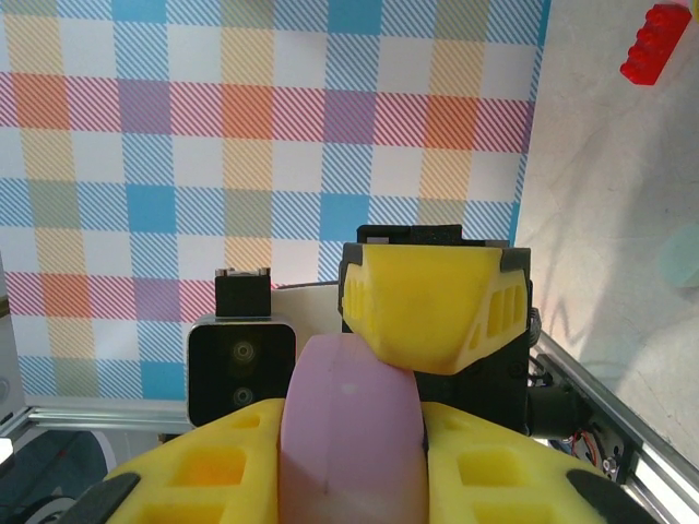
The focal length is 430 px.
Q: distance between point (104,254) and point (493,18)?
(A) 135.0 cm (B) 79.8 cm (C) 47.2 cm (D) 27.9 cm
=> B
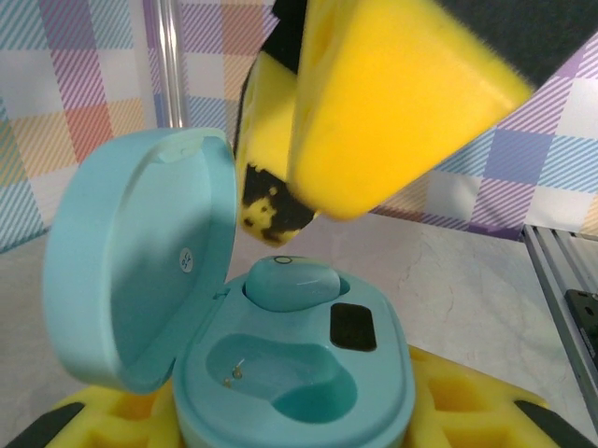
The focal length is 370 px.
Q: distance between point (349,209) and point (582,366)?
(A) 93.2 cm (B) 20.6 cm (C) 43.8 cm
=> C
